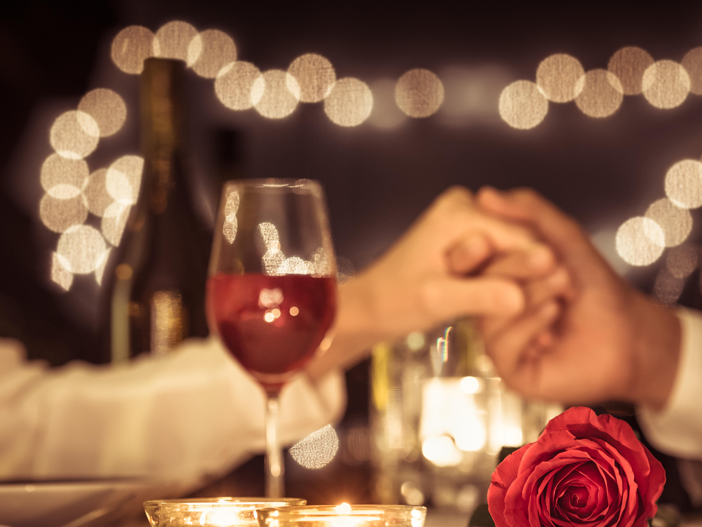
* **the wine glass at (x=271, y=285) or the wine bottle at (x=159, y=232) in front:** the wine glass
* **the wine glass at (x=271, y=285) overall length:** 18.9 centimetres
* **the wine bottle at (x=159, y=232) width across:** 6.8 centimetres
* **the wine glass at (x=271, y=285) width estimate:** 7.5 centimetres
